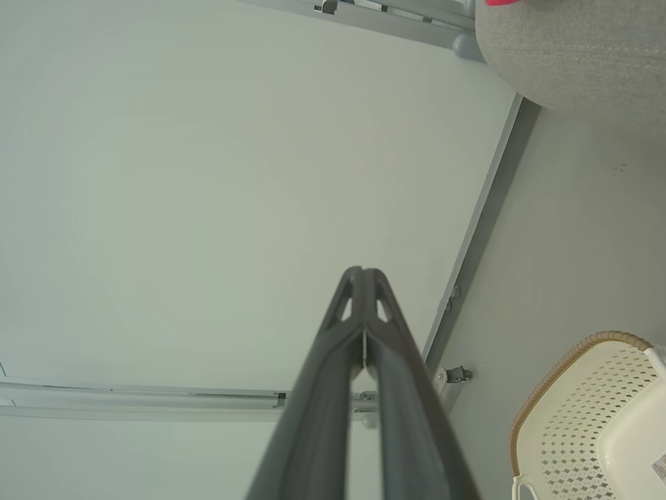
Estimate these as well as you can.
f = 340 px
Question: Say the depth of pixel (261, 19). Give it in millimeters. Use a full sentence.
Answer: Looking through the camera, pixel (261, 19) is about 588 millimeters away.

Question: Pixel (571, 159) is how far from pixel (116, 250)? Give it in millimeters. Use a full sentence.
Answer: Pixel (116, 250) and pixel (571, 159) are 951 millimeters apart.

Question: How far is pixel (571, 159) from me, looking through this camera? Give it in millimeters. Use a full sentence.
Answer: In this image, the depth of pixel (571, 159) is roughly 591 millimeters.

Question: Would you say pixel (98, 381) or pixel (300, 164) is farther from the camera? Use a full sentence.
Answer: Between pixel (98, 381) and pixel (300, 164), the one lying at greater depth is pixel (98, 381).

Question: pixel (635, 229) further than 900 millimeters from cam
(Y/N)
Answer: N

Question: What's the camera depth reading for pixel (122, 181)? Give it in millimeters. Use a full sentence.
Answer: The distance from the camera to pixel (122, 181) is 706 millimeters.

